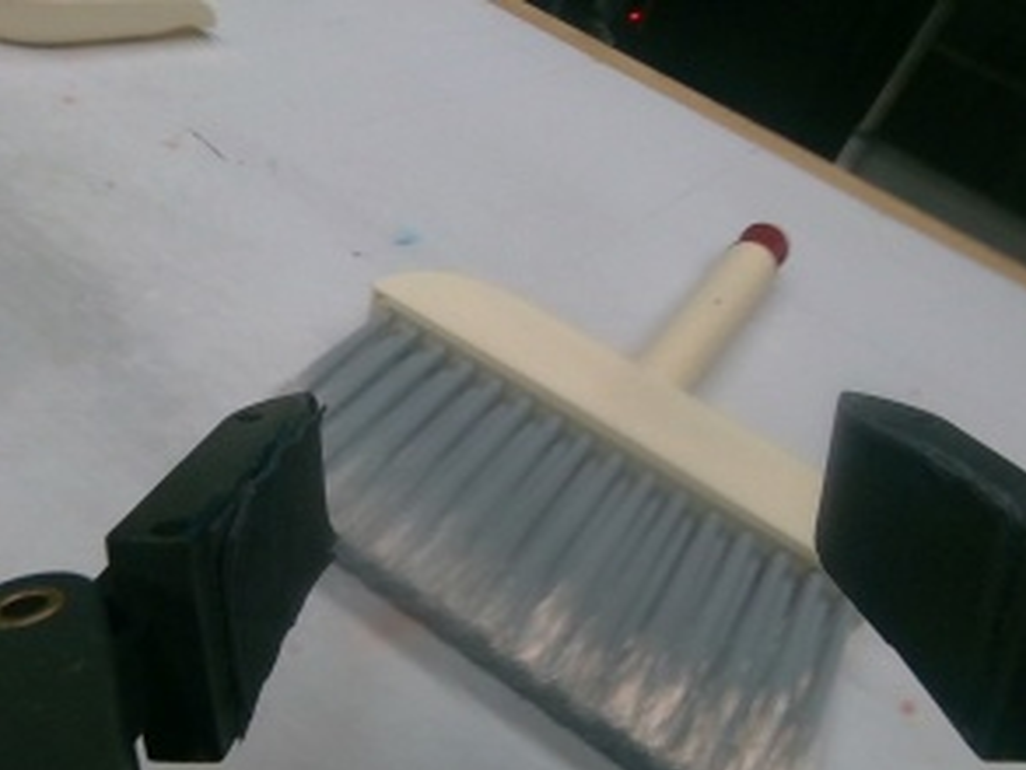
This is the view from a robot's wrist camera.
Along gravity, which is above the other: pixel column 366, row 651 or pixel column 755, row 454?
pixel column 755, row 454
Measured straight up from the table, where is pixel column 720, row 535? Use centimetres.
1.5 cm
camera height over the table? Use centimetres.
15.3 cm
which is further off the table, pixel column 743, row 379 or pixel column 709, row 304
pixel column 709, row 304
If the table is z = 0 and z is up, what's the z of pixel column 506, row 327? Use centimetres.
2.3 cm
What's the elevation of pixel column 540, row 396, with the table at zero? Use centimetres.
2.0 cm
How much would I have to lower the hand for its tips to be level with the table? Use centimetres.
7.4 cm
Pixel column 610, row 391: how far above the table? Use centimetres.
2.4 cm
